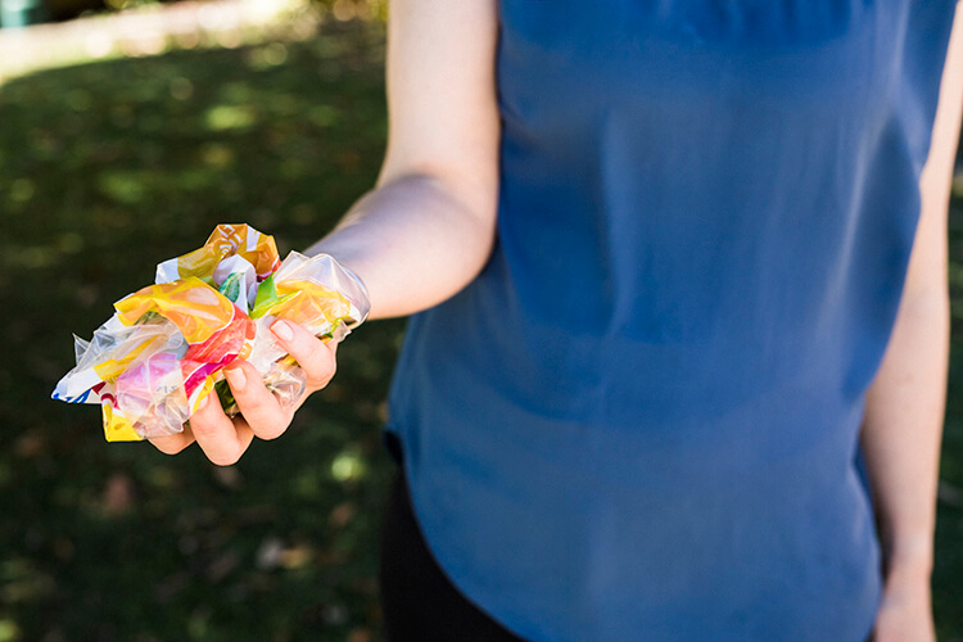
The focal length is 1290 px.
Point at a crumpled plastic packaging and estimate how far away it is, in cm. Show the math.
Location: (209, 333)
Edges: (53, 397), (343, 266)
Size in the image = √((343 - 53)² + (397 - 266)²) = 318 px
Actual size ≈ 14.5 cm
Depth = focal length × actual size / size in the image = 1290 × 14.5 / 318 = 58.8 cm
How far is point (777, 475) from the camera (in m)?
0.769
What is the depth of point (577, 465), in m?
0.766
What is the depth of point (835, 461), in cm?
79.3
